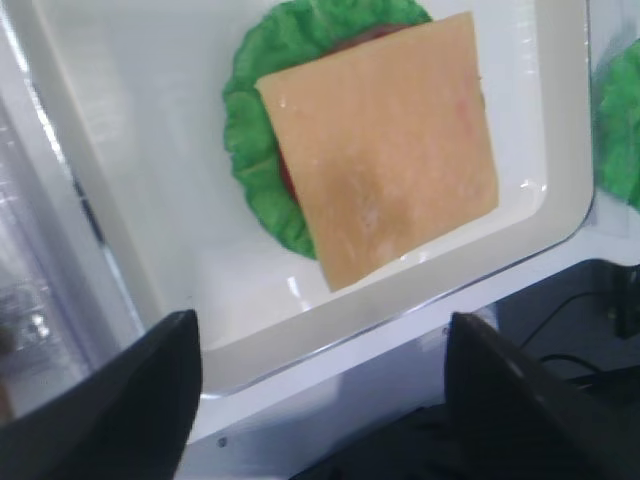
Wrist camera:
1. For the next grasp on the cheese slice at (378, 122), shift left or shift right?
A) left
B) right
B
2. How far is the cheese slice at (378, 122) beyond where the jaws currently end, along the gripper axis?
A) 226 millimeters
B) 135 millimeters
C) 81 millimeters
C
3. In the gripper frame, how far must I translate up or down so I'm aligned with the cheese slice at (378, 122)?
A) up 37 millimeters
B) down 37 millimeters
A
